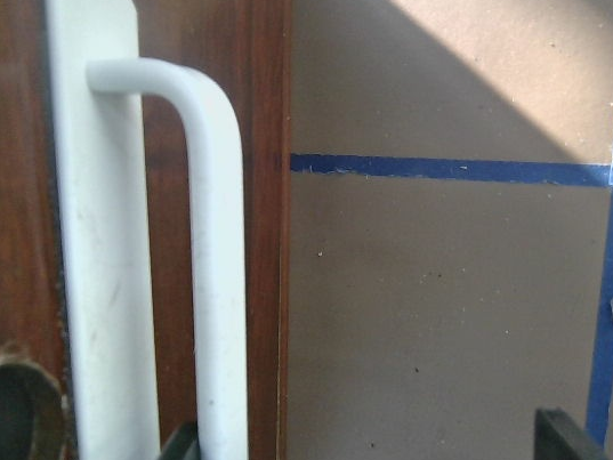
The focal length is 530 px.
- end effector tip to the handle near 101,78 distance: 12.0 cm
